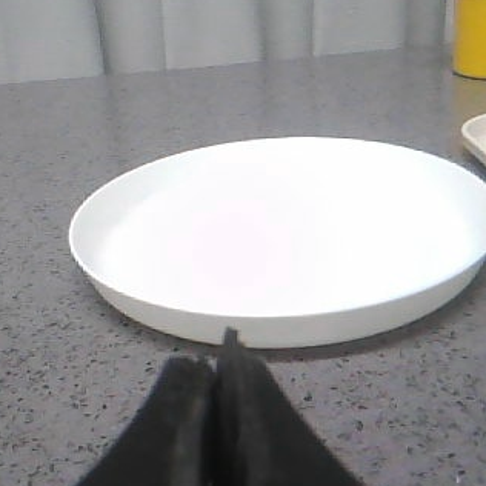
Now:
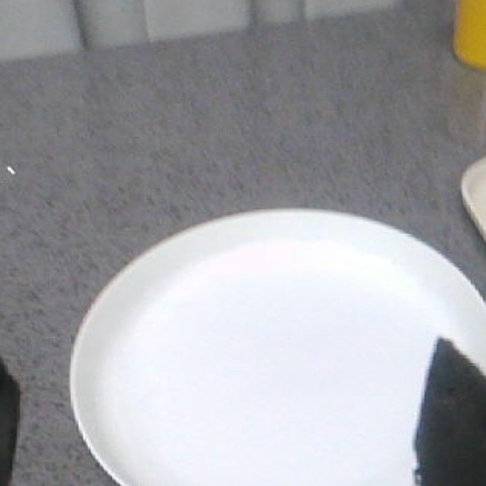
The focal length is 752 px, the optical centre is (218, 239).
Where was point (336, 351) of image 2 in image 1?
[336, 237]
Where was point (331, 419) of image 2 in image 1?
[329, 278]
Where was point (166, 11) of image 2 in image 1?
[185, 41]
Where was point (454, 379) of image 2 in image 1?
on the gripper
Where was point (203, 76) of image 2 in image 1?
[216, 86]
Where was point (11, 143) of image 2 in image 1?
[29, 123]
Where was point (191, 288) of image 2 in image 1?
[194, 199]
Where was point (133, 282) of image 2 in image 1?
[137, 184]
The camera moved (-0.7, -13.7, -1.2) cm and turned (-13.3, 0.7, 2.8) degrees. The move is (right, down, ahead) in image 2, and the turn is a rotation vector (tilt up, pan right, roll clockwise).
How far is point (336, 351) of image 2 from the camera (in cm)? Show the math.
Same point in image 1: (336, 237)
Lens distortion: small
Corrected for the turn = (336, 237) rotated by (13.3, -0.7, -2.8) degrees = (325, 54)
Shift in y = 54 - 351 = -297 px
Pixels from centre = 54 - 239 = -185 px
Depth = (focal length * move down - pixels from centre * move ahead) / shift = (752 * (-13.7) - (-185) * (-1.2)) / (-297) = (-10302.4 - 222) / (-297) = -10524.4 / (-297) = 35.4 cm
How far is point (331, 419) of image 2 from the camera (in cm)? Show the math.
Same point in image 1: (329, 278)
Lens distortion: small
Corrected for the turn = (329, 278) rotated by (13.3, -0.7, -2.8) degrees = (319, 97)
Shift in y = 97 - 419 = -322 px
Pixels from centre = 97 - 239 = -142 px
Depth = (focal length * move down - pixels from centre * move ahead) / shift = (752 * (-13.7) - (-142) * (-1.2)) / (-322) = (-10302.4 - 170.4) / (-322) = -10472.8 / (-322) = 32.5 cm
